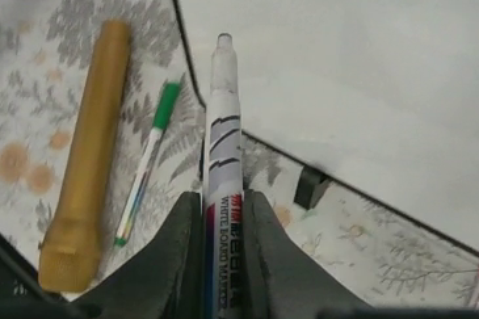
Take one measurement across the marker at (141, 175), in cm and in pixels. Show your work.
Actual size ≈ 14.2 cm
Edges: (118, 245), (173, 82)
Size in pixels = √((173 − 118)² + (245 − 82)²) = 172 px
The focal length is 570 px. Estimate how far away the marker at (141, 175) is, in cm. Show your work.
Distance = focal length × actual size / size in pixels = 570 × 14.2 / 172 = 47.1 cm
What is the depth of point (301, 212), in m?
0.42
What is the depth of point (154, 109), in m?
0.49
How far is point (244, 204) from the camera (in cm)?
12.6
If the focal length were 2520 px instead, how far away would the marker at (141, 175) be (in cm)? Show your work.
Distance = focal length × actual size / size in pixels = 2520 × 14.2 / 172 = 208.0 cm
